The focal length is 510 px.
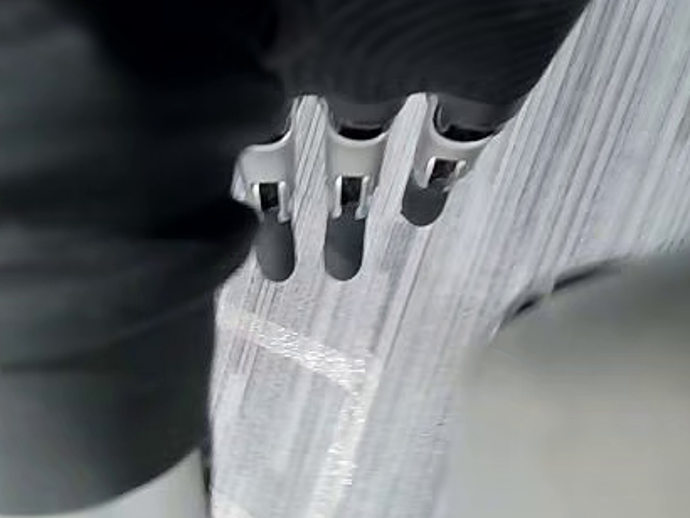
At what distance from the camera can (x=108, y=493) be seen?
5.5 cm

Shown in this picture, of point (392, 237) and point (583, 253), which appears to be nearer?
point (583, 253)

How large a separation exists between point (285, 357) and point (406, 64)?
63.0cm

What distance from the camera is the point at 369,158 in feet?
0.494

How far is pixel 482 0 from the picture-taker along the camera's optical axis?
0.072 metres

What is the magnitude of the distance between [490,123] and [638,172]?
450 mm

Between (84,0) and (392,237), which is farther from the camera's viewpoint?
(392,237)

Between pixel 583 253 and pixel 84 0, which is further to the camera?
pixel 583 253

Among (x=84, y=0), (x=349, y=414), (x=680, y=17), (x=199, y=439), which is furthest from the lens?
(x=349, y=414)

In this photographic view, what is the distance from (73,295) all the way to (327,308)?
613 mm

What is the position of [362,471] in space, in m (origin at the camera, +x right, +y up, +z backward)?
(0.020, -0.260, -0.614)

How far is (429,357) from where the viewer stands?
58.5 centimetres

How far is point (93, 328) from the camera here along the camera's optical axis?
49 mm

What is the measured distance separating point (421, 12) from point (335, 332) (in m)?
0.591

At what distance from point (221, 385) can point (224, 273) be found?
2.366 ft

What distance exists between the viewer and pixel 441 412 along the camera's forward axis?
0.574 metres

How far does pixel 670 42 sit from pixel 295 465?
617 millimetres

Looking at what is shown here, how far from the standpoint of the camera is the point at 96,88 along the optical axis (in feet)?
0.137

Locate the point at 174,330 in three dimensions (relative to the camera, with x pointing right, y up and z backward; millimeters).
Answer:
(-20, -8, -57)

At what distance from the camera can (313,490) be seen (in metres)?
0.644

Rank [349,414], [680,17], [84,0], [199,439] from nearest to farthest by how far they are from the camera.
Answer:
[84,0]
[199,439]
[680,17]
[349,414]

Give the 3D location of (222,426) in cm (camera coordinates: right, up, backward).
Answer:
(-18.0, -24.6, -72.7)

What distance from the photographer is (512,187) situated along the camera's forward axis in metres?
0.560
